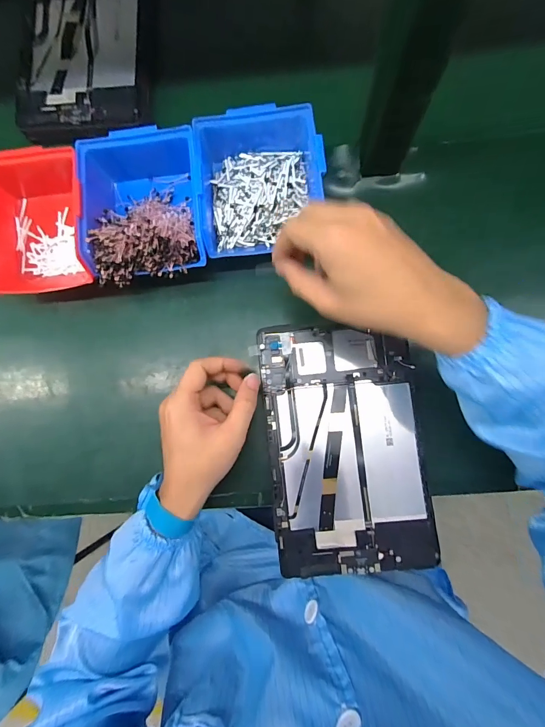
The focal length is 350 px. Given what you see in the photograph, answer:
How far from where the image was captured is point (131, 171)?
0.396m

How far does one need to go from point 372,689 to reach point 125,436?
31.1cm

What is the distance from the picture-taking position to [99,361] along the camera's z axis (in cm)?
39.4

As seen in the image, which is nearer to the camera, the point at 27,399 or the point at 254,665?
the point at 254,665

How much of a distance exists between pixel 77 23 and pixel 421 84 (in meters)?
0.430

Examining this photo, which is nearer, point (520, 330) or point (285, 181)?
point (520, 330)

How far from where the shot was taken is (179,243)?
0.357 metres

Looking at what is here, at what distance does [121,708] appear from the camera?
0.972 feet

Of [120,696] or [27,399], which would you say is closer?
[120,696]

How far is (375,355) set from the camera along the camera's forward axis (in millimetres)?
351

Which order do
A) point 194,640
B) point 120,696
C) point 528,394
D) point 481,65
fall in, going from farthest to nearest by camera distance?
point 481,65
point 194,640
point 120,696
point 528,394

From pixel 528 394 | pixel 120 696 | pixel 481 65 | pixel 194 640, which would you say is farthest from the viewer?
pixel 481 65

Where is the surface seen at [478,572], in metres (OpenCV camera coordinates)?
(0.534, 0.541, 0.900)

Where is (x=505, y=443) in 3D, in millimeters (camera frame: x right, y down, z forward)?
(180, 62, 268)

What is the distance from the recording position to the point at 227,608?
374 millimetres

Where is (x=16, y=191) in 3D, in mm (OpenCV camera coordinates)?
(-299, -201, 405)

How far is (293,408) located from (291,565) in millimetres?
149

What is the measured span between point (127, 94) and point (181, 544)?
19.54 inches

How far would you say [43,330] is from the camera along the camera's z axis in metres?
0.395

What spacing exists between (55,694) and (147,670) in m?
0.077

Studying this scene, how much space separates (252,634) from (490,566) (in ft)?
2.767

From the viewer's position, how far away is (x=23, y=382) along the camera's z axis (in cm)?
39.1

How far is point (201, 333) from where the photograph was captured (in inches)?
15.66
